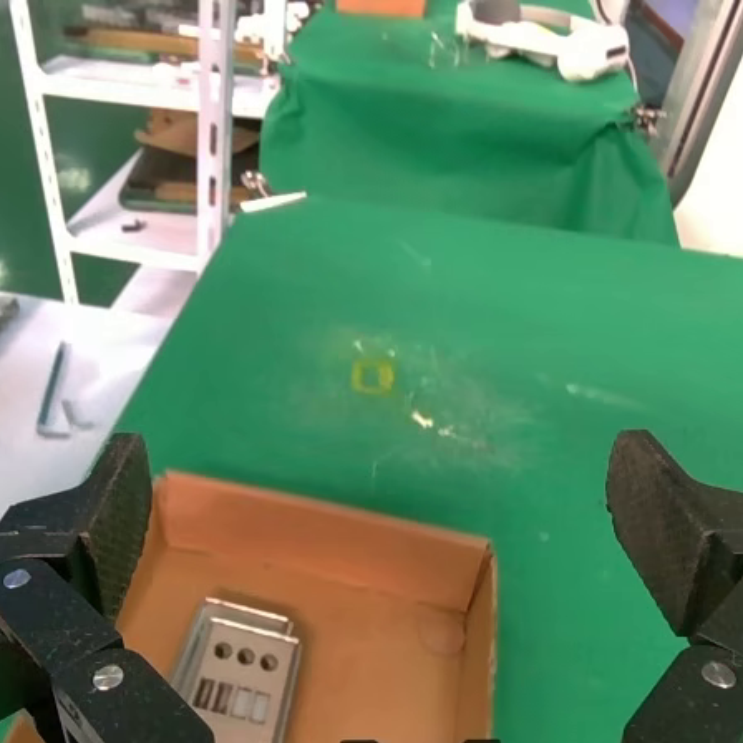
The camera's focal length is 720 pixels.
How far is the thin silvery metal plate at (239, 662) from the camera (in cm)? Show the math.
True size ≈ 5.0 cm
Edge pixels: (176, 670), (290, 695)
Size in pixels = √((290 - 176)² + (695 - 670)²) = 117 px
Depth = focal length × true size / size in pixels = 720 × 5.0 / 117 = 30.8 cm
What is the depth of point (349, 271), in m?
0.65
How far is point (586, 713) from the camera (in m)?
0.35
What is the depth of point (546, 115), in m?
1.16
